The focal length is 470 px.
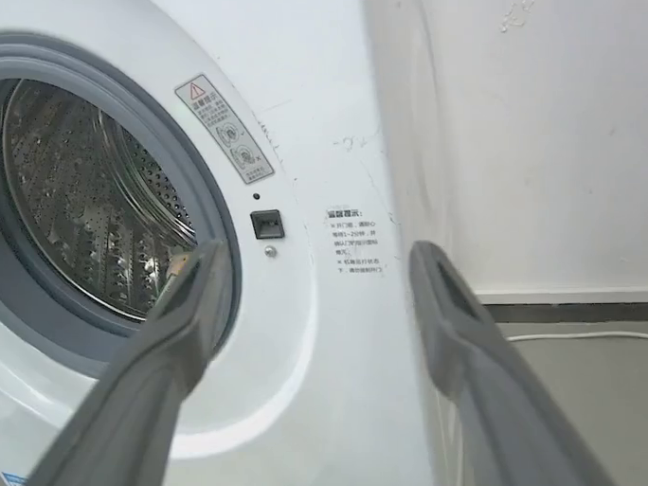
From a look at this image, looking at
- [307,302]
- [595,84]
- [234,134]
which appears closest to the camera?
[234,134]

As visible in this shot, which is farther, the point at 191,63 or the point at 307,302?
the point at 307,302

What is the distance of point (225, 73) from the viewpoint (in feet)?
0.892

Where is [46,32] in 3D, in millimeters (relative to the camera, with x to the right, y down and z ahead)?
(-199, -151, 316)

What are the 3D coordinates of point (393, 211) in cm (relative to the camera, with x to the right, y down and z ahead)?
(4.2, -1.9, 28.7)

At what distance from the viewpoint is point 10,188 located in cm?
50.7

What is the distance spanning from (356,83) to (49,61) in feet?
0.763

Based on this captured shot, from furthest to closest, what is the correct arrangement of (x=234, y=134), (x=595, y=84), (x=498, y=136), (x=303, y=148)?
(x=498, y=136), (x=595, y=84), (x=234, y=134), (x=303, y=148)

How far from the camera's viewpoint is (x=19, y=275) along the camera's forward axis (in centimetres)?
51.0

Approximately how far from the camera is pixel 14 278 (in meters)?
0.503

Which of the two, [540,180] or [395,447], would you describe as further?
[540,180]

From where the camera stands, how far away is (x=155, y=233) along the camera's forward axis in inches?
26.85

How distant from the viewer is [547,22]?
26.17 inches

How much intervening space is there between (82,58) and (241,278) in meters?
0.198

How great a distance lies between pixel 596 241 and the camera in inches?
31.34

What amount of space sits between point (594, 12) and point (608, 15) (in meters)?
0.019

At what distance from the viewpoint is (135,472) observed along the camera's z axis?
2.52 inches

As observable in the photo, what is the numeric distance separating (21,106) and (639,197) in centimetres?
86.5

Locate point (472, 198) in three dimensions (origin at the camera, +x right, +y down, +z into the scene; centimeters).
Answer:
(25.6, -7.8, 82.2)

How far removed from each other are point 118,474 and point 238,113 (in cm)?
26.9

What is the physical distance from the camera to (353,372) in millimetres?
353

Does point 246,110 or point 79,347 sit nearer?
point 246,110

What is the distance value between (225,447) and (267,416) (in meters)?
0.070
